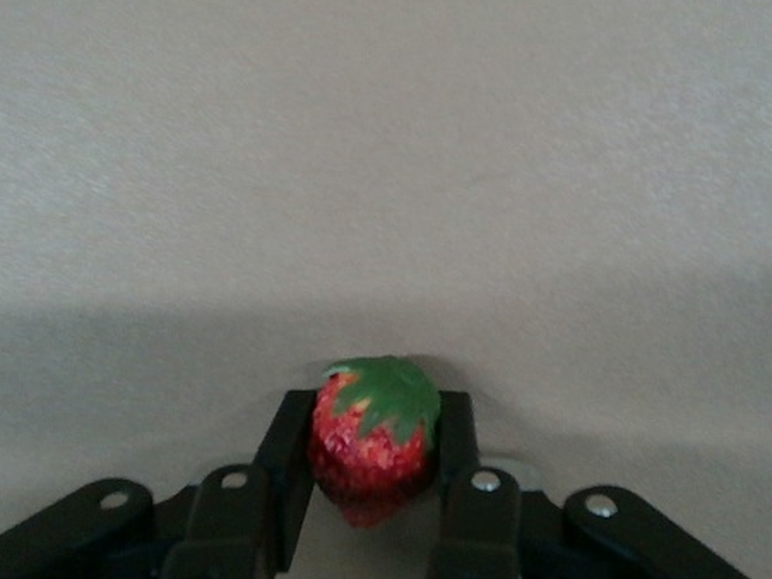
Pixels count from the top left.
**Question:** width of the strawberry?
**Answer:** 25mm.

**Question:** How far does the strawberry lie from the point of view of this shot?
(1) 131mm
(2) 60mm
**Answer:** 1

